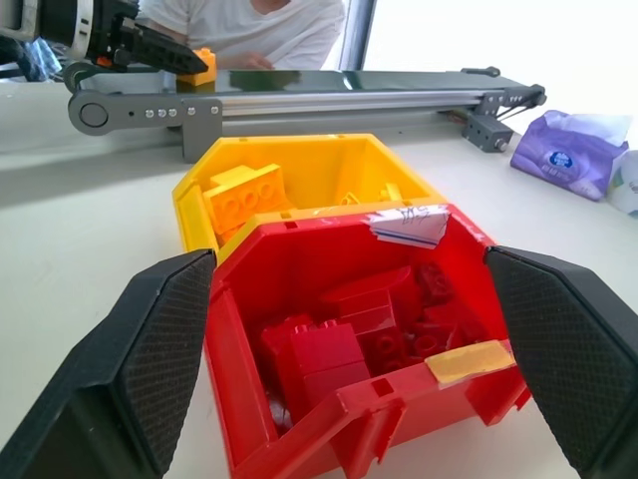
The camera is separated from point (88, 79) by 15 inches.
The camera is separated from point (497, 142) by 23 inches.
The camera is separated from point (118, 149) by 17 inches.
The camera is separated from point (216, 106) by 16 inches.
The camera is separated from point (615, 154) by 19 inches.
